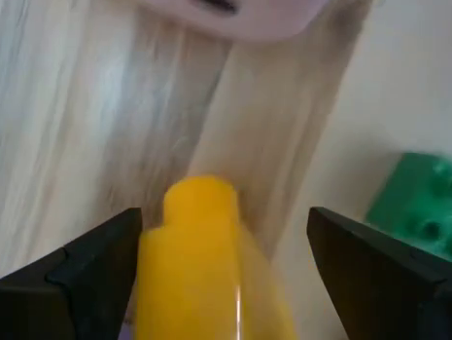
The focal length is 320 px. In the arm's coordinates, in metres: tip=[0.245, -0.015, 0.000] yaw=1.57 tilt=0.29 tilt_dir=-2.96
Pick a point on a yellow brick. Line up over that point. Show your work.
Yellow brick: pixel (199, 267)
Where the gripper would land: (230, 222)
Offset right in the image ≈ -0.009 m
Offset up in the image ≈ -0.008 m
Image right, in the arm's axes = (cos(yaw), sin(yaw)) = (cos(1.57), sin(1.57)) = (0.001, 1.000)
Image up, in the arm's axes = (-sin(yaw), cos(yaw)) = (-1.000, 0.001)
Move = offset right · image right + offset up · image up = -0.009 · (0.001, 1.000) + (-0.008) · (-1.000, 0.001) = (0.008, -0.009) m
Goal = tip + move = (0.245, -0.015) + (0.008, -0.009) = (0.253, -0.024) m
Length of the move = √(0.008² + (-0.009)²) = 0.012 m
Lined up before moving (within 0.02 m)? 0.012 < 0.02, so yes
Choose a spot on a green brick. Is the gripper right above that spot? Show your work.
Green brick: pixel (446, 204)
Where the gripper would land: (230, 222)
Offset right in the image ≈ 0.069 m
Offset up in the image ≈ 0.008 m
Image right, in the arm's axes = (cos(yaw), sin(yaw)) = (cos(1.57), sin(1.57)) = (0.001, 1.000)
Image up, in the arm's axes = (-sin(yaw), cos(yaw)) = (-1.000, 0.001)
Move = offset right · image right + offset up · image up = 0.069 · (0.001, 1.000) + 0.008 · (-1.000, 0.001) = (-0.008, 0.069) m
Goal = tip + move = (0.245, -0.015) + (-0.008, 0.069) = (0.237, 0.054) m
Length of the move = √((-0.008)² + 0.069²) = 0.069 m
Lined up (within 0.02 m)? 0.069 ≥ 0.02, so no
